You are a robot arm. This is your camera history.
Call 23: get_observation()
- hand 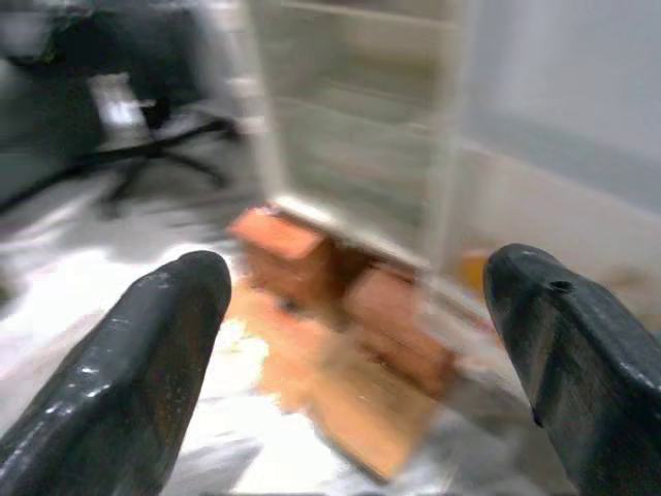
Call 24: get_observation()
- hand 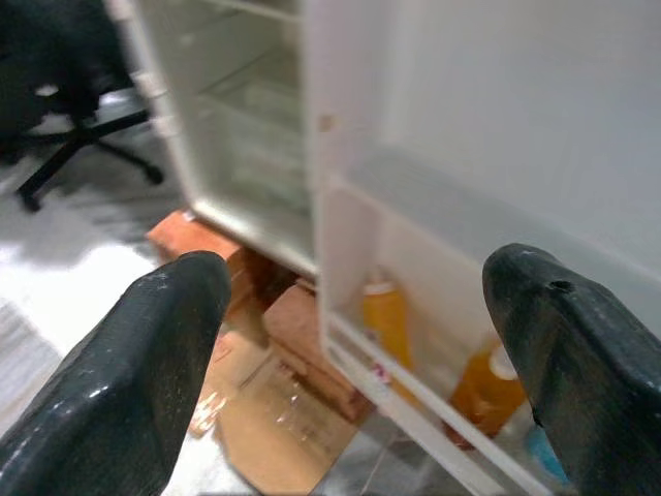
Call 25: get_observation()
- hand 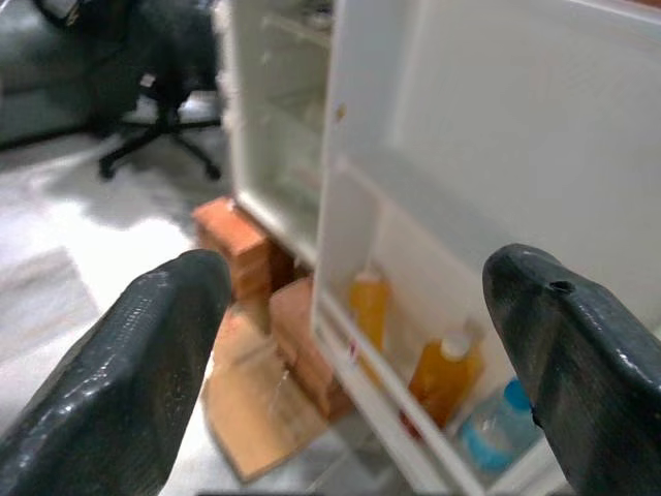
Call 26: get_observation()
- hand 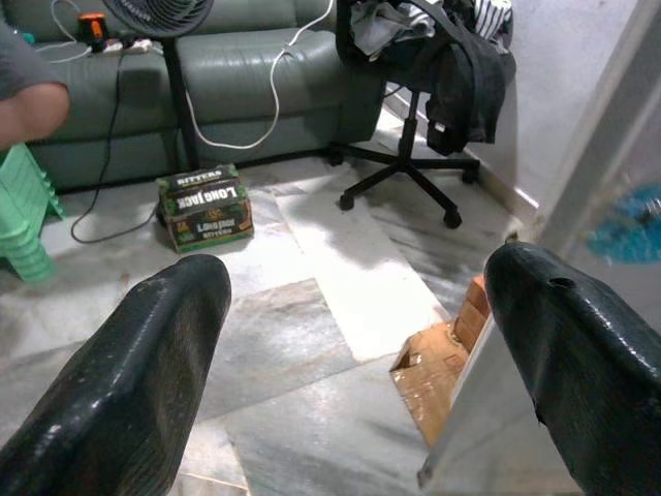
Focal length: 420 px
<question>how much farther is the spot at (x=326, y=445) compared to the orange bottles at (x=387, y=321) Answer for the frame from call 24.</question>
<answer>26.5 centimetres</answer>
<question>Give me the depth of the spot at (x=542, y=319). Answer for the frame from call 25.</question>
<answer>7.6 centimetres</answer>
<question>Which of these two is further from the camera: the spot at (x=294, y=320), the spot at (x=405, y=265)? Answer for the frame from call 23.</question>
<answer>The spot at (x=294, y=320)</answer>
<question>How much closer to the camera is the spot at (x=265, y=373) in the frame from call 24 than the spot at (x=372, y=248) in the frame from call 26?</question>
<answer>38.0 centimetres</answer>
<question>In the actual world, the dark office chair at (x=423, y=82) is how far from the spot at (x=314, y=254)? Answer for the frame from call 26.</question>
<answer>55.5 centimetres</answer>
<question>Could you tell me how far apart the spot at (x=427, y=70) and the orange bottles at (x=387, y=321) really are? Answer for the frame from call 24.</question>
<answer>30.8 centimetres</answer>
